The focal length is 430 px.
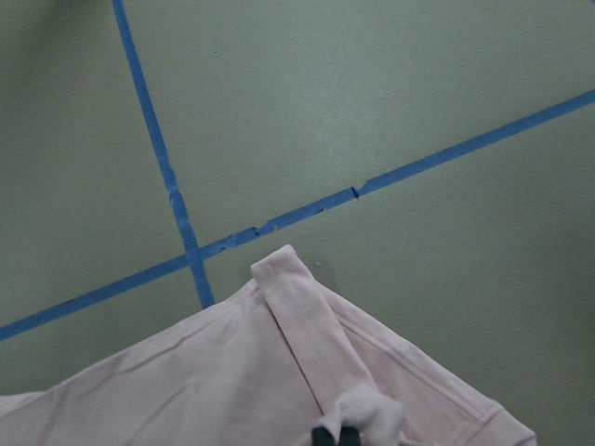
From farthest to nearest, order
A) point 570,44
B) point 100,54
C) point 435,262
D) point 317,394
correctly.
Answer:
point 100,54 > point 570,44 > point 435,262 > point 317,394

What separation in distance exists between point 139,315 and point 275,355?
0.325 ft

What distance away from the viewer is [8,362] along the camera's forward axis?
29.1 centimetres

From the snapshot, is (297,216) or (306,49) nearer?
(297,216)

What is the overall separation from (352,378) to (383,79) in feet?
0.785

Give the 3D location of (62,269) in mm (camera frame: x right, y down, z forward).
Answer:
(-174, 36, 316)

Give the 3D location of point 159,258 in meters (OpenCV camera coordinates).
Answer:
(-0.101, 0.027, 0.312)

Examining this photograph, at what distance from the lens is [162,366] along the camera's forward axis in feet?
0.911

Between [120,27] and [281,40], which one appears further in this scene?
[120,27]

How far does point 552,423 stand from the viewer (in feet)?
0.790

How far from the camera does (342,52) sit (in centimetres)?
37.8

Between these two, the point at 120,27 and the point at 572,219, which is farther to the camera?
the point at 120,27

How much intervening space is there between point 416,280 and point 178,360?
0.164 meters

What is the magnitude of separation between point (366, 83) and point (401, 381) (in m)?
0.235

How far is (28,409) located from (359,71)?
348mm

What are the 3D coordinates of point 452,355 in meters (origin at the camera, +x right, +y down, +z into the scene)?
(0.093, 0.082, 0.262)

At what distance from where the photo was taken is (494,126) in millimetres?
328

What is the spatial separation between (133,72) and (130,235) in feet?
0.552

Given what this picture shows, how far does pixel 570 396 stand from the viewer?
0.806 ft

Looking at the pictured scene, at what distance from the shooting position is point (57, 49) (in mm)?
422

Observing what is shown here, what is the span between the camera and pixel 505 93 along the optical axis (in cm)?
34.0

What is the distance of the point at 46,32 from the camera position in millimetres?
435

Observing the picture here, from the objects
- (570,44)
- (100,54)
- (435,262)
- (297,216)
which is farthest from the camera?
(100,54)
